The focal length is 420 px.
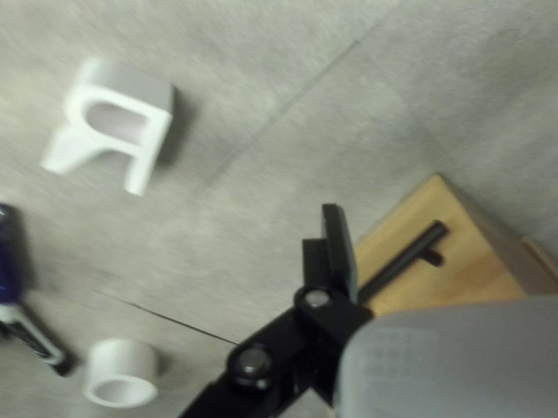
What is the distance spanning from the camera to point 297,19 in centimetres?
26.0

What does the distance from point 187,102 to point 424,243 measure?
7.68 inches

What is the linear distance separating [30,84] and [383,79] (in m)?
0.228

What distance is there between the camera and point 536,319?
0.246 feet

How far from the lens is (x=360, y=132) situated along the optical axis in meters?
0.322

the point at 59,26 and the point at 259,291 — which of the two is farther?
the point at 259,291

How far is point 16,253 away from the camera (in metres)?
0.357

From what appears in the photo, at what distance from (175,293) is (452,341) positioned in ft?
1.257

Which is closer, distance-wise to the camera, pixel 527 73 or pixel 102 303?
pixel 527 73

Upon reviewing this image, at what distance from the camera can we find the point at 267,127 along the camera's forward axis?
30.9 cm

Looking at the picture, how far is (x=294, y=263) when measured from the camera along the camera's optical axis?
0.419m

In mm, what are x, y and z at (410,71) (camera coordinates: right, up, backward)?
(94, 99, -292)

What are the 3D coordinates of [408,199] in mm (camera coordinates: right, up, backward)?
(118, 8, -371)

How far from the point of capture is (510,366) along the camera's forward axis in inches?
2.64

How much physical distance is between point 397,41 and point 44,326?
1.333 feet

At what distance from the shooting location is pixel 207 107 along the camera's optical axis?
0.959 ft

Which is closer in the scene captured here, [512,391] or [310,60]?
[512,391]
